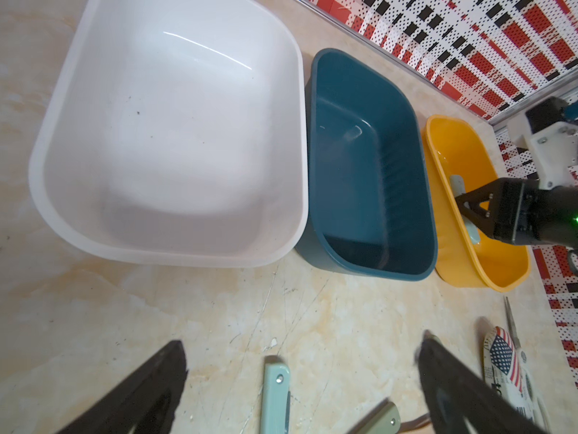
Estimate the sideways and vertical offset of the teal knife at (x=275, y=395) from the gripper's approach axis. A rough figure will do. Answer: 2 centimetres to the left; 12 centimetres down
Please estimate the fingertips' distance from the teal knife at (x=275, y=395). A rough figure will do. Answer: approximately 14 centimetres
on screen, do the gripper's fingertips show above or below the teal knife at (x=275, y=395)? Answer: above
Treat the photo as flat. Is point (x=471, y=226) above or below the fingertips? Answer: above
